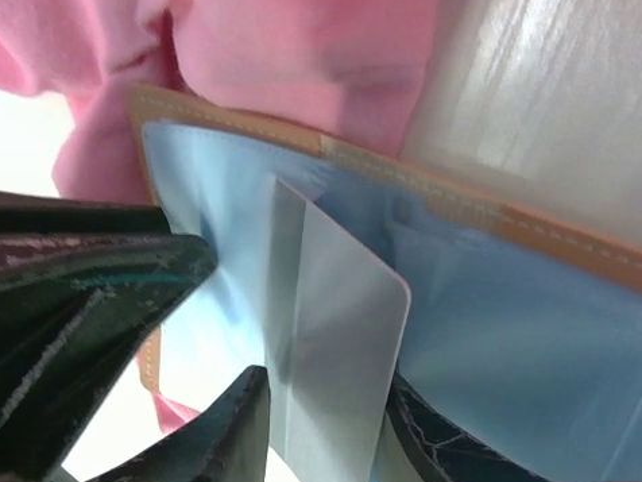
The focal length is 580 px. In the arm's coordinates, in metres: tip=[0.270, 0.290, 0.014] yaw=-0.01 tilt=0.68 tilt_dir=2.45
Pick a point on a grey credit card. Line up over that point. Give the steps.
Grey credit card: at (329, 335)
Where the gripper would land: (323, 372)
Gap right in the picture: about 0.002 m
Gap up in the picture: about 0.011 m
Picture right, in the arm's axes = (cos(yaw), sin(yaw)) = (cos(-0.01), sin(-0.01)) = (1.000, -0.010)
Picture up, in the arm's axes = (-sin(yaw), cos(yaw)) = (0.010, 1.000)
Move = gap right * picture right + gap up * picture up = 0.002 * (1.000, -0.010) + 0.011 * (0.010, 1.000) = (0.002, 0.011) m
New position = tip + move = (0.270, 0.290) + (0.002, 0.011) = (0.272, 0.301) m
Length of the move = sqrt(0.002^2 + 0.011^2) = 0.011 m
Lined up already (within 0.02 m)? 0.011 < 0.02, so yes
